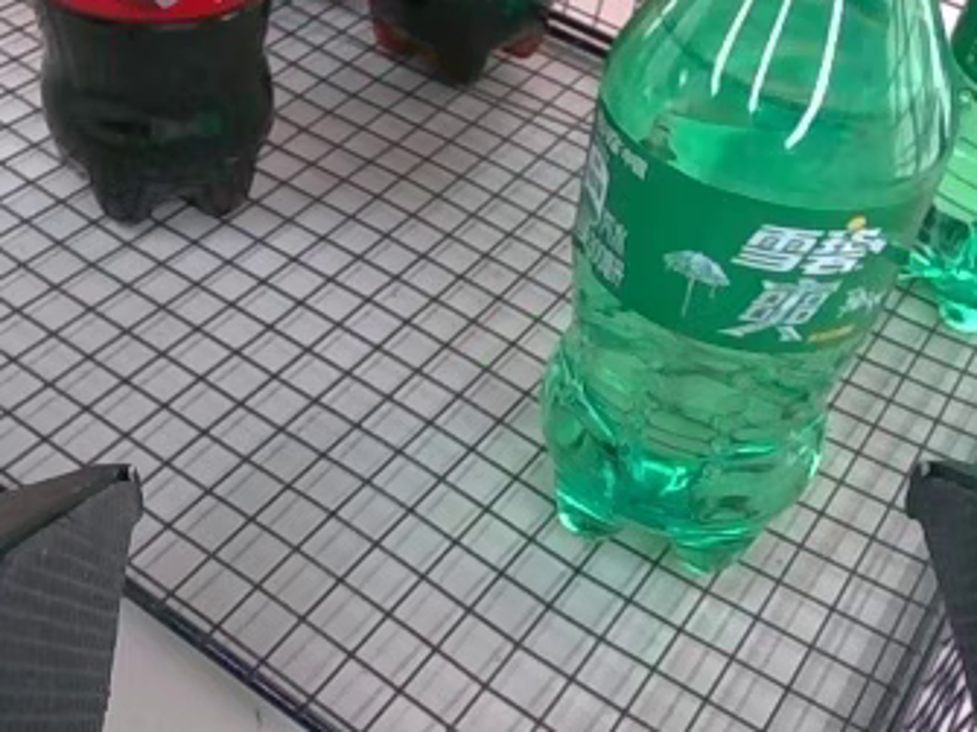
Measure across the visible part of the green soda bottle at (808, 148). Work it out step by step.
Physical span: about 6.1 cm
Opposite edges: (603, 80), (935, 191)
Apparent span = sqrt((935 - 603)^2 + (191 - 80)^2) = 350 px
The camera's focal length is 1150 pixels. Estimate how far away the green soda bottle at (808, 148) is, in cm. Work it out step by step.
Depth = focal length * physical span / apparent span = 1150 * 6.1 / 350 = 20.0 cm
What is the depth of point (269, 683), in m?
0.234
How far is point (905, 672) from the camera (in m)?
0.253
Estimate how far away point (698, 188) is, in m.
0.193
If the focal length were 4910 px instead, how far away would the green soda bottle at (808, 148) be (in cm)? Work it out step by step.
Depth = focal length * physical span / apparent span = 4910 * 6.1 / 350 = 85.6 cm
